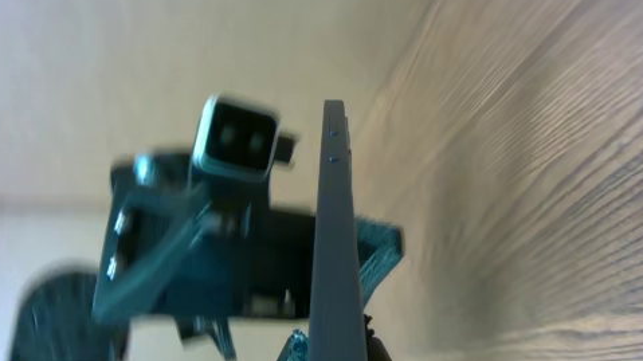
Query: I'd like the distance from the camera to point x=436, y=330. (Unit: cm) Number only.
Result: 50.3
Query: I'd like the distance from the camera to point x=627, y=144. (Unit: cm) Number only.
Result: 27.6
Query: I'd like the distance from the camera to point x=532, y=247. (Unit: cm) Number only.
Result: 35.8
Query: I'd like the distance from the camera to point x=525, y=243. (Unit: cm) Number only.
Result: 36.6
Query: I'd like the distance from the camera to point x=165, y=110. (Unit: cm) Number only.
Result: 64.6
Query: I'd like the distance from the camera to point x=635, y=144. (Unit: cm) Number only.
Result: 27.1
